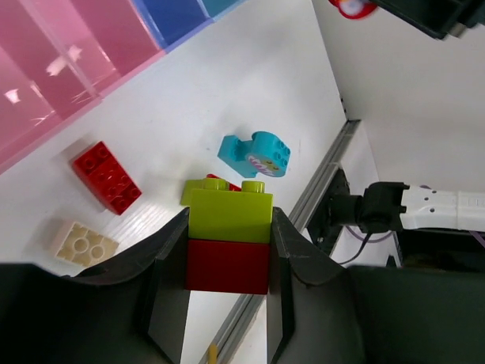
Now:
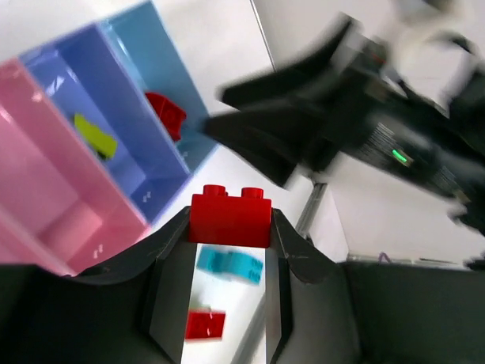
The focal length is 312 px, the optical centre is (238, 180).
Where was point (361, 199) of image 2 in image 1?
[398, 134]
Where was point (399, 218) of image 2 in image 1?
[442, 154]
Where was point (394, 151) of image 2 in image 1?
out of view
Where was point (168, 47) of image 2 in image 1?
out of view
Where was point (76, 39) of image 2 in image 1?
out of view
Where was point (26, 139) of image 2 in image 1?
out of view
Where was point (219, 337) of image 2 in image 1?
hidden
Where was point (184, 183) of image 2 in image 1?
[203, 23]
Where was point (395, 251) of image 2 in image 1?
hidden
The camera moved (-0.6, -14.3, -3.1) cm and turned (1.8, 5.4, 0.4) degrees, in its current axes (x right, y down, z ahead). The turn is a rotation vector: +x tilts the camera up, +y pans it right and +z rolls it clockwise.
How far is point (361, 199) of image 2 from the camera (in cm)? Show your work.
Match in image 1: (398, 134)
Lens distortion: small
Without the rotation = (398, 134) rotated by (-1.8, -5.4, -0.4) degrees = (362, 145)
Disparity in y = 145 - 199 = -54 px
Pixels from centre = 145 - 180 = -35 px
Depth = (focal length · move down - pixels from centre · move ahead) / disparity = (312 · (-14.3) - (-35) · (-3.1)) / (-54) = (-4461.6 - 108.5) / (-54) = -4570.1 / (-54) = 84.6 cm
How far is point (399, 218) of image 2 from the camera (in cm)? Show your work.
Match in image 1: (442, 154)
Lens distortion: small
Without the rotation = (442, 154) rotated by (-1.8, -5.4, -0.4) degrees = (402, 164)
Disparity in y = 164 - 218 = -54 px
Pixels from centre = 164 - 180 = -16 px
Depth = (focal length · move down - pixels from centre · move ahead) / disparity = (312 · (-14.3) - (-16) · (-3.1)) / (-54) = (-4461.6 - 49.6) / (-54) = -4511.2 / (-54) = 83.5 cm
